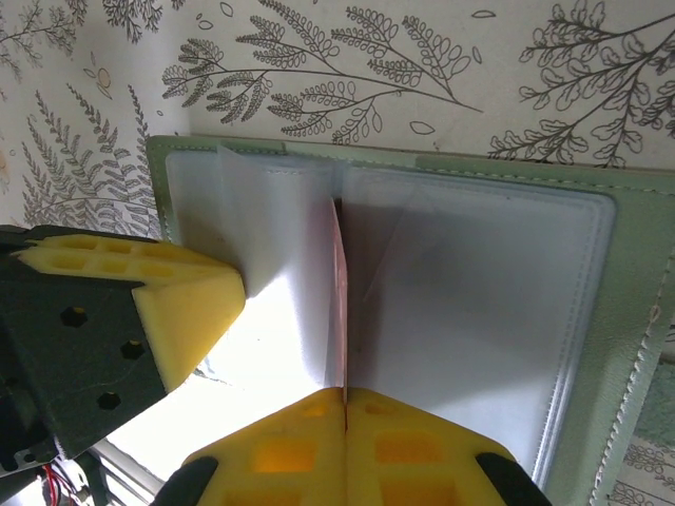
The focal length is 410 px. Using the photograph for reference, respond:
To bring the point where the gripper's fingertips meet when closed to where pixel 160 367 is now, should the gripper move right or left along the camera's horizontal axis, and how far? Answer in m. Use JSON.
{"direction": "left", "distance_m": 0.054}

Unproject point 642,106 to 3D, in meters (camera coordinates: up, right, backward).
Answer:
(0.029, 0.059, -0.080)

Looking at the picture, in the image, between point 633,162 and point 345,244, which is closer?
point 633,162

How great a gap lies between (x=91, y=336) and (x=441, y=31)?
118mm

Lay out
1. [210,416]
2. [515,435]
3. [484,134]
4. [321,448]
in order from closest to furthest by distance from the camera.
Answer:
[321,448], [484,134], [515,435], [210,416]

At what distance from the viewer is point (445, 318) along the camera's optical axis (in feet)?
0.385

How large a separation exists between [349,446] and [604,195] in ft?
0.242

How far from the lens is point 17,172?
0.227 m

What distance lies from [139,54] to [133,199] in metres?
0.060

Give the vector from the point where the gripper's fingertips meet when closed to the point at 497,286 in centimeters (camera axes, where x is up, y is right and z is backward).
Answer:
(2.7, 4.0, -1.4)

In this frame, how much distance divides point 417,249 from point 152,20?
0.118 m

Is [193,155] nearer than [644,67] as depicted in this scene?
No

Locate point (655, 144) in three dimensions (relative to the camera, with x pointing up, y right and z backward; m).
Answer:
(0.021, 0.062, -0.081)

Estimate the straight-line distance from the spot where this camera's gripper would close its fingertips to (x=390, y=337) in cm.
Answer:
4.0

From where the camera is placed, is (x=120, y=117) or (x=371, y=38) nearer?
(x=371, y=38)

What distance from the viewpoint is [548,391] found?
0.357 ft

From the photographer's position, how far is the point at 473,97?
95 mm

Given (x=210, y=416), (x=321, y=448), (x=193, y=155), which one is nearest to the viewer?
(x=321, y=448)

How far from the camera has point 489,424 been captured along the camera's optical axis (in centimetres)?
12.1

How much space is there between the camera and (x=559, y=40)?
83 millimetres

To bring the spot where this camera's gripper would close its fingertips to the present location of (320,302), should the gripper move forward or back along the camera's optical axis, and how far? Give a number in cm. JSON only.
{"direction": "forward", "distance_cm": 4.4}

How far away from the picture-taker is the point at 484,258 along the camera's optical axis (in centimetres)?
10.6

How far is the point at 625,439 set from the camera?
0.102 m

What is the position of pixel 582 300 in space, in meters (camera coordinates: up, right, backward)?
(-0.011, 0.058, -0.097)

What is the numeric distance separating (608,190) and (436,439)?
64mm

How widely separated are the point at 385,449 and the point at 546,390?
6.1cm

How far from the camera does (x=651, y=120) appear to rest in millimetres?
80
